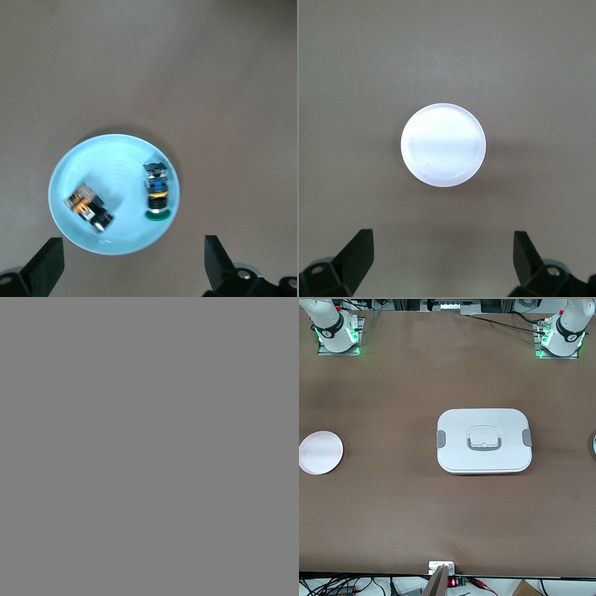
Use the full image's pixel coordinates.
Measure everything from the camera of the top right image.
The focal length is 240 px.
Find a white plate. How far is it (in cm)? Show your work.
Pixel: (443, 144)
Edges: (401, 145), (486, 145)
Size in the image = 486 - 401 = 85 px
True size: about 18.5 cm
Depth = focal length * true size / size in the image = 240 * 18.5 / 85 = 52.2 cm
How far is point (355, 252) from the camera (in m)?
0.12
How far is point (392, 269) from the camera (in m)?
0.59
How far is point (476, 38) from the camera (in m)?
0.50
